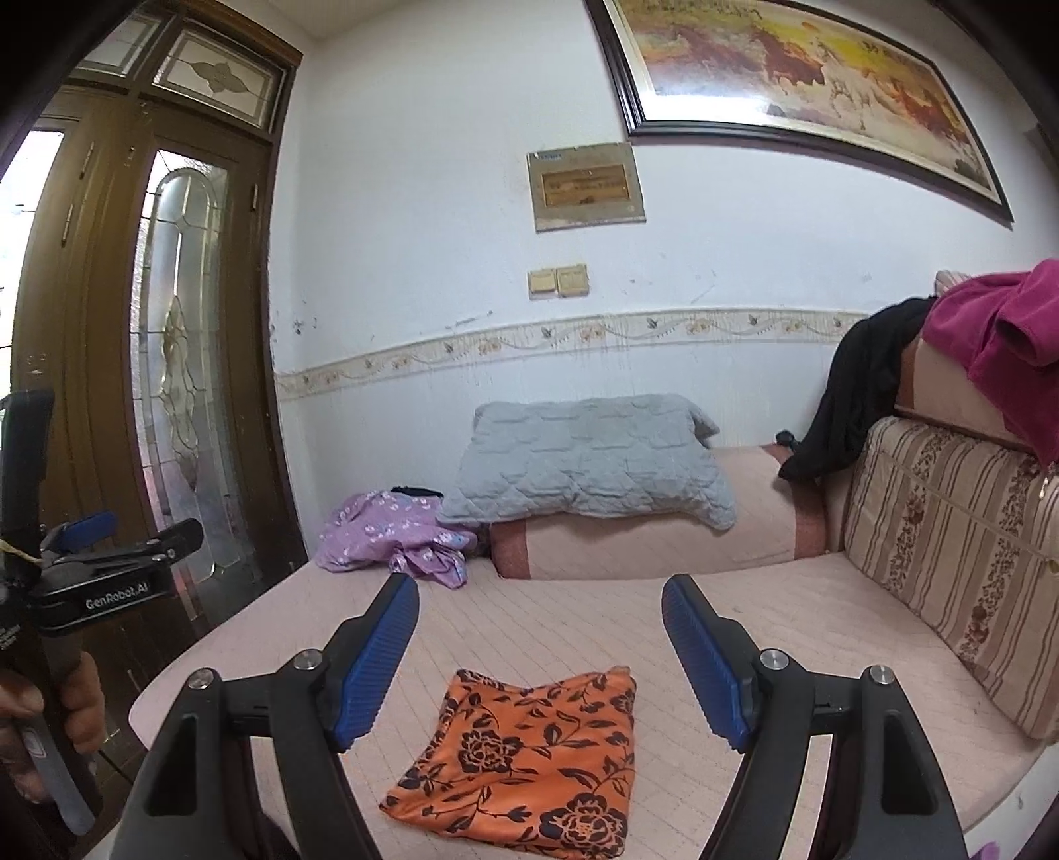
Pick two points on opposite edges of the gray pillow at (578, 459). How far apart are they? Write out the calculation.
True size ≈ 58.3 cm
Edge pixels: (462, 458), (716, 462)
Size in pixels = sqrt((716 - 462)^2 + (462 - 458)^2) = 254 px
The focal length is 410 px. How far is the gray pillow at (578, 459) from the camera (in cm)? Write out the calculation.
Depth = focal length * true size / size in pixels = 410 * 58.3 / 254 = 94.1 cm
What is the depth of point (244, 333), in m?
1.09
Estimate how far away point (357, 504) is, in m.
1.19
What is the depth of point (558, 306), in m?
1.10
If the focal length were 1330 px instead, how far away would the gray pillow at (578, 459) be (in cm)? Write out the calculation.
Depth = focal length * true size / size in pixels = 1330 * 58.3 / 254 = 305.3 cm
